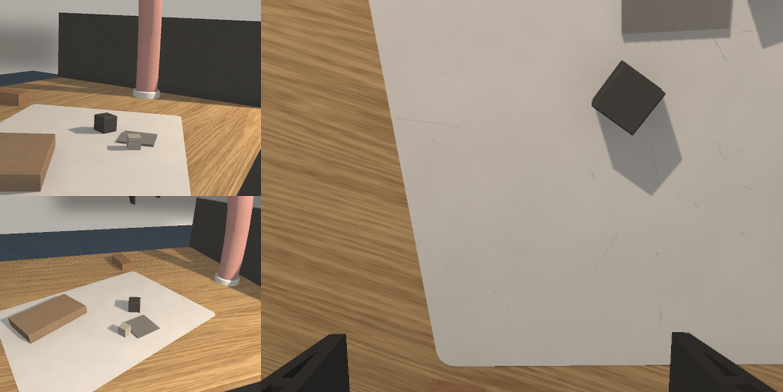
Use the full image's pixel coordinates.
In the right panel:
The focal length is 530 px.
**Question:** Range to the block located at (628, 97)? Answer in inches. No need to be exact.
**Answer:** Looks like 14 inches.

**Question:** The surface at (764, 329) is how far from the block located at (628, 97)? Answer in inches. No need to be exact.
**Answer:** About 9 inches.

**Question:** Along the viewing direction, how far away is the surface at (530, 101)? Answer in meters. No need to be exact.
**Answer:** 0.40 meters.

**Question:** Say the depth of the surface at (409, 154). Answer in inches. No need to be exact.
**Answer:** Looks like 17 inches.

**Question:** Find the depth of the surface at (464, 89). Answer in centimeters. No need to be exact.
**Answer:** Around 41 centimeters.

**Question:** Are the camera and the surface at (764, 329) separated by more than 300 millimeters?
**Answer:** yes

